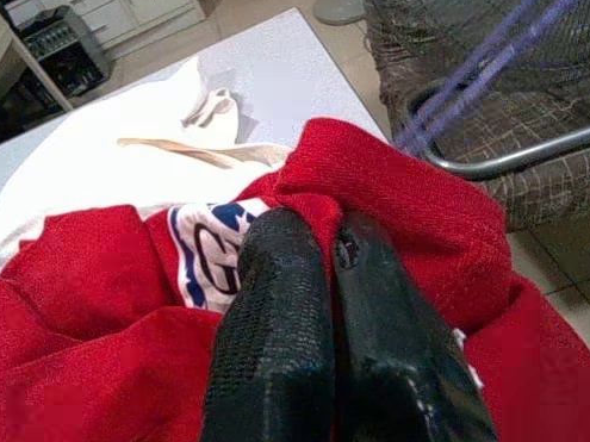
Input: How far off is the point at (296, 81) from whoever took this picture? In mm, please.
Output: 444 mm.
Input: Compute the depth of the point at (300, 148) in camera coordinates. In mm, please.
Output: 96 mm.
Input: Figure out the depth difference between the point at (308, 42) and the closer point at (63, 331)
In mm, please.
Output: 267 mm.
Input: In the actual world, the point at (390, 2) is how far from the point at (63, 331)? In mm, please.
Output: 591 mm.
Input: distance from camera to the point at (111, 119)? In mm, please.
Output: 404 mm.
